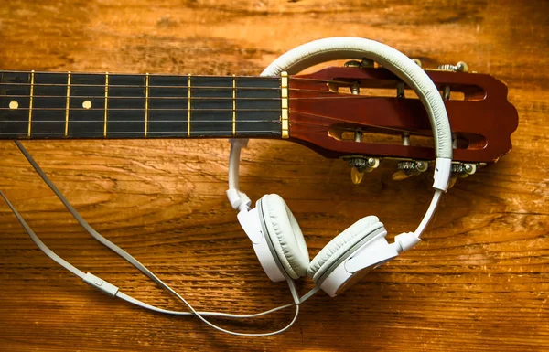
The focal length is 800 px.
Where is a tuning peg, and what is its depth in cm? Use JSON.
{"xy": [409, 169], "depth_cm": 63.3}
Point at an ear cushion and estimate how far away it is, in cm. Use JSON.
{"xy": [285, 235], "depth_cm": 60.1}
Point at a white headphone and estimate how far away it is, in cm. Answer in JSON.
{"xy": [366, 230], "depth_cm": 59.4}
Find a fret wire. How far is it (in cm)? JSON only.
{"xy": [30, 103], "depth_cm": 61.2}
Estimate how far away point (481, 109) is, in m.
0.64
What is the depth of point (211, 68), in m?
0.70
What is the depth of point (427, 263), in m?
0.67
